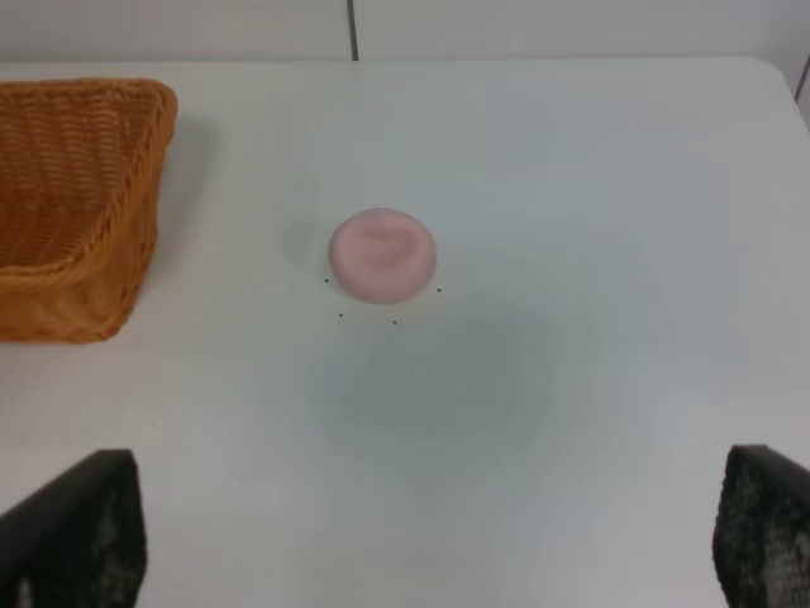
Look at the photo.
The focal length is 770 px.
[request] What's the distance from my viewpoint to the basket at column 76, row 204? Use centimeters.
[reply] Around 55.2 cm.
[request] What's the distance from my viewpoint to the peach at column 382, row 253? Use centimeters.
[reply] Around 48.8 cm.
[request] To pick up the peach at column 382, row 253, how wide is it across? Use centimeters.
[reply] Approximately 6.8 cm.
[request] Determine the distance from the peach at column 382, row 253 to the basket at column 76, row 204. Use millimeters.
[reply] That's roughly 231 mm.
